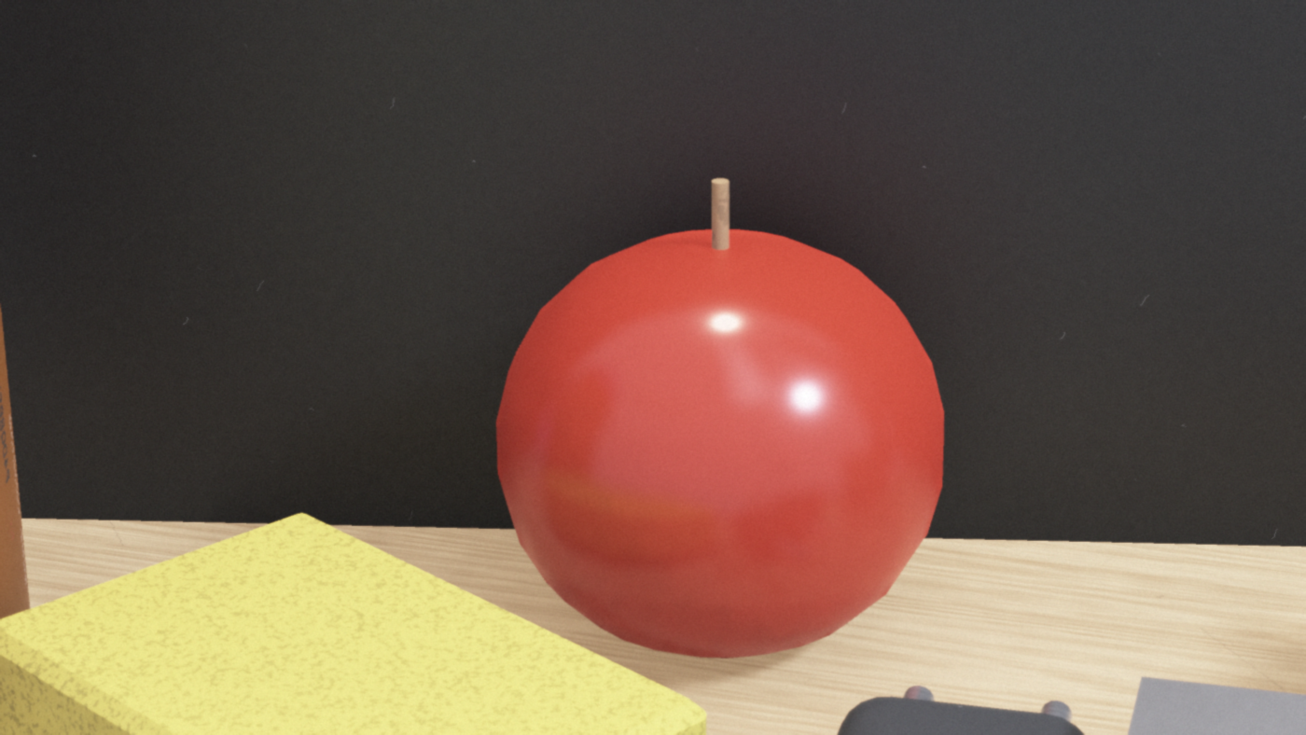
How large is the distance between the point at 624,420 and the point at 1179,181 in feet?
0.343

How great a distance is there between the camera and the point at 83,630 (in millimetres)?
378

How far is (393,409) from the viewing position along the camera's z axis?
0.467 metres

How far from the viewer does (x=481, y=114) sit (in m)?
0.447

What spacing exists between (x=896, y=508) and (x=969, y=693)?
3.2 cm

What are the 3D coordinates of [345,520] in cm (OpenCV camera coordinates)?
(-5.2, 2.6, 47.5)

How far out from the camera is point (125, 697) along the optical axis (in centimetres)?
36.1

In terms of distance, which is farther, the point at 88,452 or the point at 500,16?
the point at 88,452

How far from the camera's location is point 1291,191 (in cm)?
44.2

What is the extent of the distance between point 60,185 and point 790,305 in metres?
0.129

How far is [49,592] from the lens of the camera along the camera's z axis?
45.2cm

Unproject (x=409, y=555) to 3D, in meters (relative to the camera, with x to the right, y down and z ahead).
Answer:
(-0.040, 0.031, 0.464)

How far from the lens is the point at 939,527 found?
1.532ft

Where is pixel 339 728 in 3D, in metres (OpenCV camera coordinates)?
(-0.039, 0.045, 0.352)

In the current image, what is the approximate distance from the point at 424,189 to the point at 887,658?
0.105m

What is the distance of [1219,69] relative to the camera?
0.436 meters

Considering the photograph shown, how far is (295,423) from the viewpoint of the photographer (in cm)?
46.9

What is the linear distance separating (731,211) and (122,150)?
9.8 centimetres
